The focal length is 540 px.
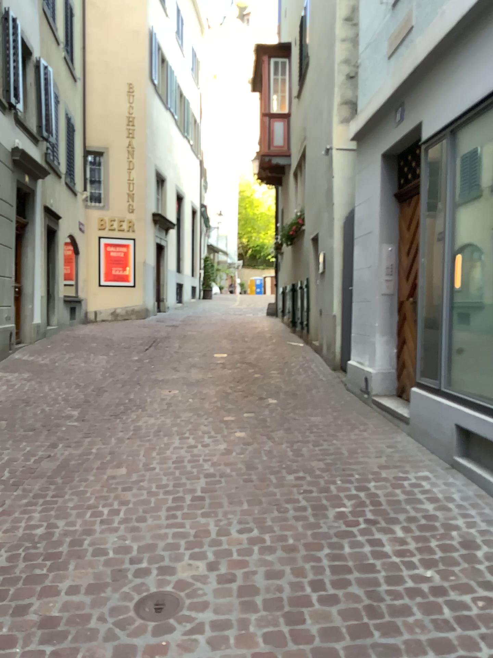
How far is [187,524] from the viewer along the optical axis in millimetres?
2848

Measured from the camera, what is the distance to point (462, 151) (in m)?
3.58

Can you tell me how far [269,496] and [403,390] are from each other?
6.96 ft

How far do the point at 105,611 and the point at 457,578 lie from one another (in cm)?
146

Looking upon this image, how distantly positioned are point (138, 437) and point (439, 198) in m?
2.92

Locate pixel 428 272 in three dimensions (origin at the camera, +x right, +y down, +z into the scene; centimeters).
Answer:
(137, -37, 405)

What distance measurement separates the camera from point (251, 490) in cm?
326

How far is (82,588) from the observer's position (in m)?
2.29

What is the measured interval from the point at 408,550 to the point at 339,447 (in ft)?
4.92

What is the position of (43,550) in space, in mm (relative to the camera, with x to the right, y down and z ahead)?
(-975, 1102, 2627)

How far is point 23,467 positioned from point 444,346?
9.97 feet

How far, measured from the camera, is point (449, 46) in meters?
3.75

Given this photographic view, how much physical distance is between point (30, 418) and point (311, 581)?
10.9 feet

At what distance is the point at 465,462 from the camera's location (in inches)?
137

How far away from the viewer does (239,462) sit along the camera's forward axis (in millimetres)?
3754

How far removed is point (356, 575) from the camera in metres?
2.33

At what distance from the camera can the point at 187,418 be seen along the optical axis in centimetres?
488

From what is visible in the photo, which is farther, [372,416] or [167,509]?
[372,416]

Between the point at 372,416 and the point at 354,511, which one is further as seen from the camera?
the point at 372,416

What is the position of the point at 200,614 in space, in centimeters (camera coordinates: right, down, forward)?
(-18, 114, 212)
